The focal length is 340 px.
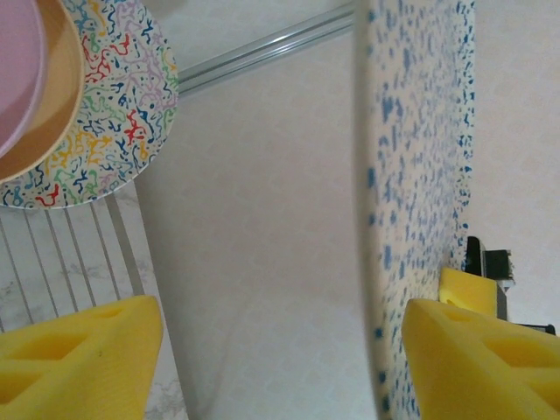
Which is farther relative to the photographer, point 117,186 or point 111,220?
point 111,220

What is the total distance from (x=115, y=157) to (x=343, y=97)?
0.43 m

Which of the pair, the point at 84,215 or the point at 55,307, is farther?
the point at 84,215

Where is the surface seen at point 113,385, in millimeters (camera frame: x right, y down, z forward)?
(-35, 37, 71)

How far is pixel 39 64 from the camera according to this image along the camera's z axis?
24.6cm

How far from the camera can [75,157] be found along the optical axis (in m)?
0.34

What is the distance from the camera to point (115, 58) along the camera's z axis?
1.162 feet

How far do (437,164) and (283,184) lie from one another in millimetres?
484

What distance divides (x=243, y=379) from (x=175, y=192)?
38.7 centimetres

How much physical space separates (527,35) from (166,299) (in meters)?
0.80

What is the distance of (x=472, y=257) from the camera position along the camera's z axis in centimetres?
27.5

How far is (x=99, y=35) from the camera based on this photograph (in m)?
0.35

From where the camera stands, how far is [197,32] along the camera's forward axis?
1.881ft

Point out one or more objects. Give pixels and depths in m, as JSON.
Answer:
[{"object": "multicolour-squiggled plate", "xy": [114, 105], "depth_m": 0.352}, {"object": "pink plate", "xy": [16, 61], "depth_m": 0.247}, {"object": "yellow-orange plate", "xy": [57, 96], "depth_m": 0.272}]

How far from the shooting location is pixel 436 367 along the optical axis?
7.6cm

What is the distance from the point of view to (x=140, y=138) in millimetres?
355

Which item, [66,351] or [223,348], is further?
[223,348]

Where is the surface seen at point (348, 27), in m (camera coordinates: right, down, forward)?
(0.127, -0.329, 0.619)
